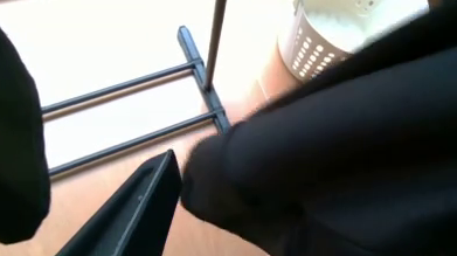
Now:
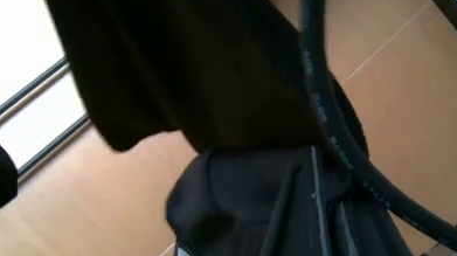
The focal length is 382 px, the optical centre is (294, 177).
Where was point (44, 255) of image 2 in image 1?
out of view
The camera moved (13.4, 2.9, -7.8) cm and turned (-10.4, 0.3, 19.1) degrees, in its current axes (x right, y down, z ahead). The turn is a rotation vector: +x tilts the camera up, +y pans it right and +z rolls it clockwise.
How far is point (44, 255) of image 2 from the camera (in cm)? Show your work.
Same point in image 1: out of view, so can't triangulate
Estimated depth ~ 107.8 cm
